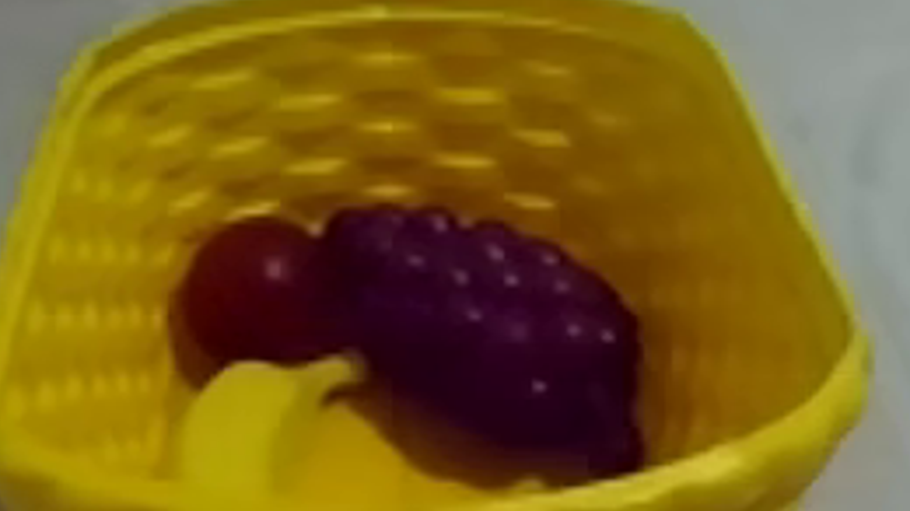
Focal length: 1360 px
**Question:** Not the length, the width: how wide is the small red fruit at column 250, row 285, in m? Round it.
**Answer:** Approx. 0.04m.

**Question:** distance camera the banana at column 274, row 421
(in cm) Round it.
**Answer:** Approx. 37cm.

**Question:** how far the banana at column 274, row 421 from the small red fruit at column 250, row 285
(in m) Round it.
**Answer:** Approx. 0.05m.

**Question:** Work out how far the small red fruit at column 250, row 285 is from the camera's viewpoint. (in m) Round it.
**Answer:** Approx. 0.40m.

